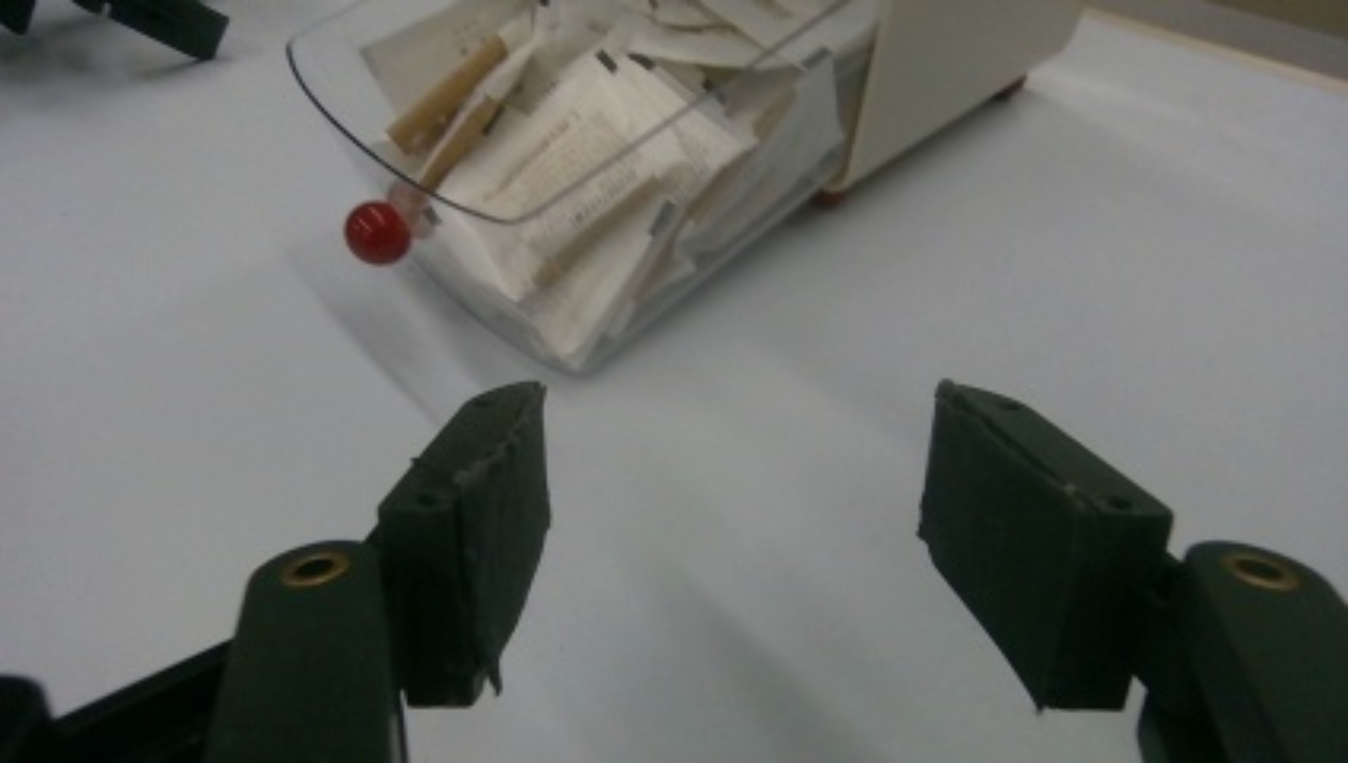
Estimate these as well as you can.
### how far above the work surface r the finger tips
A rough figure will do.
2 inches.

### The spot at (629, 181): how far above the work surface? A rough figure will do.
2 inches.

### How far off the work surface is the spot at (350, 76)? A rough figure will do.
2 inches.

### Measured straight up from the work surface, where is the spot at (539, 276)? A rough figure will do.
1 inch.

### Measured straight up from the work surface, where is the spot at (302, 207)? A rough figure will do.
0 inches.

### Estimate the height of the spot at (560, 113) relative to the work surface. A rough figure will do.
2 inches.

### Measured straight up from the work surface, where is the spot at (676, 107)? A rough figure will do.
2 inches.

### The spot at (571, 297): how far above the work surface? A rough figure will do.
1 inch.

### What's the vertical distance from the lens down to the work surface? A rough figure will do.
6 inches.

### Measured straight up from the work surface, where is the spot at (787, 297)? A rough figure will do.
0 inches.

